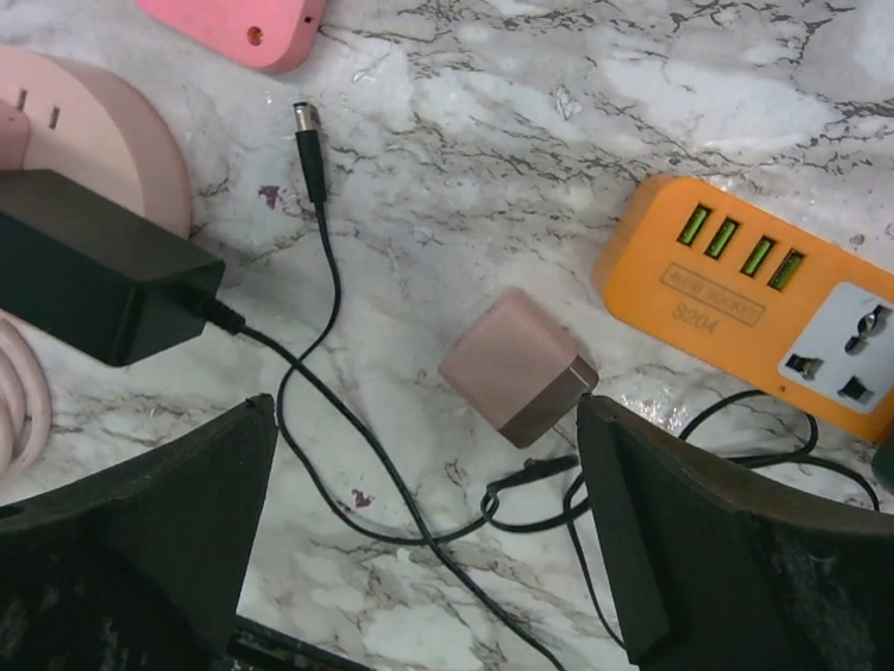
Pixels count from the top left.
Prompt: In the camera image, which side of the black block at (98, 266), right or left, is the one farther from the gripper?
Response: left

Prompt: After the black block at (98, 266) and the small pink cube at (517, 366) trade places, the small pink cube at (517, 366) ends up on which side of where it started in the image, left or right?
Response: left

